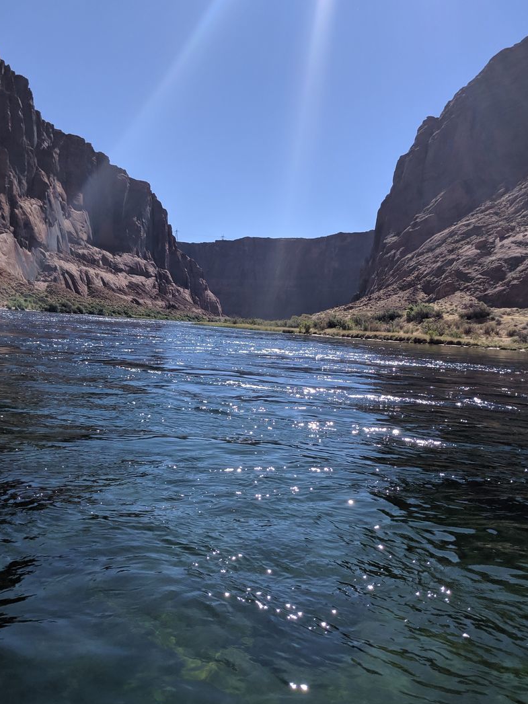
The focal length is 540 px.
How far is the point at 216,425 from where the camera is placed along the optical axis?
1036cm

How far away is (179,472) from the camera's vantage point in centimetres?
701

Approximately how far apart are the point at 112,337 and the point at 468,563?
114 ft

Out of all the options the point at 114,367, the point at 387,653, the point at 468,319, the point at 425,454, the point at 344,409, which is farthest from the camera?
the point at 468,319

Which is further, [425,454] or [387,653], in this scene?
[425,454]

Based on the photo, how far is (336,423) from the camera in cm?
1151

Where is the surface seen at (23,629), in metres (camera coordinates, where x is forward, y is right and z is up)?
(3.40, -1.56, -1.80)

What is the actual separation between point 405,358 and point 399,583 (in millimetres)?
29338

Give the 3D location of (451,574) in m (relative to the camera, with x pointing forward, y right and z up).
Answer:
(4.61, 1.64, -1.95)

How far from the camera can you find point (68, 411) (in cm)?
1030

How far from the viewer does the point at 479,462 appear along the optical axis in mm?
8683

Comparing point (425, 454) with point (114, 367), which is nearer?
point (425, 454)

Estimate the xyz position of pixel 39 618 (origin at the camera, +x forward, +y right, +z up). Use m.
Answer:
(3.52, -1.50, -1.79)

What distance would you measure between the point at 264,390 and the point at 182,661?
43.1 ft

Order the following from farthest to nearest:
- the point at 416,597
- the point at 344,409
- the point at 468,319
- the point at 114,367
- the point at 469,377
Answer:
the point at 468,319
the point at 469,377
the point at 114,367
the point at 344,409
the point at 416,597

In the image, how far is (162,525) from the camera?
5.21 meters

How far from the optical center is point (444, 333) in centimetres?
5834

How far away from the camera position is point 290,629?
3.62 meters

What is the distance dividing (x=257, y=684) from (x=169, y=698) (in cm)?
51

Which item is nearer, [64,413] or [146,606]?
[146,606]

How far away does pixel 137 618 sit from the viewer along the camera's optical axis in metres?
3.63

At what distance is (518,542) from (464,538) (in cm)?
54

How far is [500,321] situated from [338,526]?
61.1 m
